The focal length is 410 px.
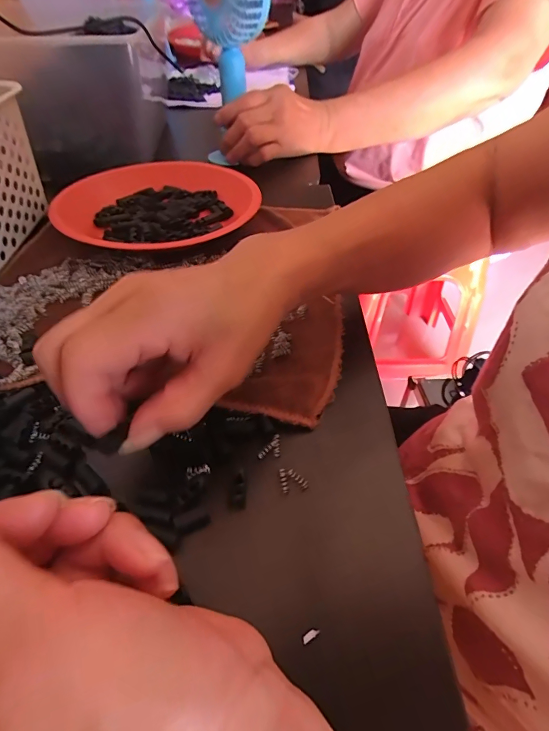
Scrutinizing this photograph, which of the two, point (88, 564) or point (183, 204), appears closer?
point (88, 564)

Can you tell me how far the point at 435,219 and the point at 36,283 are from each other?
0.320 meters

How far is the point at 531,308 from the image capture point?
218 mm

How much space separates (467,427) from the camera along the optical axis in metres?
0.336

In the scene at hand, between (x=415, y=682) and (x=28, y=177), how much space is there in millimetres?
546

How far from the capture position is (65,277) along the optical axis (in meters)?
0.354

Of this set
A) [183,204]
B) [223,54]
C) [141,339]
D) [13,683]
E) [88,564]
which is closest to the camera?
[13,683]

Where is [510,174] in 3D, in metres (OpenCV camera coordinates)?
(0.165, -0.134, 0.289)

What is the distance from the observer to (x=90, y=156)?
20.35 inches

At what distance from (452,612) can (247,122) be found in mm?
535

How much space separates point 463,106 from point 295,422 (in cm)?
56.3

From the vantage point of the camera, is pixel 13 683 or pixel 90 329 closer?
pixel 13 683

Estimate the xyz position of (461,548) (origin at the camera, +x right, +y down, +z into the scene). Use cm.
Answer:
(11.7, 11.4, 25.7)

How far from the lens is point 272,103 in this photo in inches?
20.06

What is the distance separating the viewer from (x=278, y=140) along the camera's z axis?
0.525m

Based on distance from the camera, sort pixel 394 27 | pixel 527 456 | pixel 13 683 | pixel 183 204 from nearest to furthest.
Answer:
pixel 13 683 < pixel 527 456 < pixel 183 204 < pixel 394 27

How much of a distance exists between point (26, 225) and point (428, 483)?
44.0 centimetres

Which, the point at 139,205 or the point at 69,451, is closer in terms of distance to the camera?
the point at 69,451

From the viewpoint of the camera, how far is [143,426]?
19.1 cm

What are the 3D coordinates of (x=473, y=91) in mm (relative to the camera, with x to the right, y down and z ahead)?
(267, -369, 553)

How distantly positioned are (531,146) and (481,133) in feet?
1.913

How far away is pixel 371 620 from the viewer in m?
0.320

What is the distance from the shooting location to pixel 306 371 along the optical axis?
284 mm
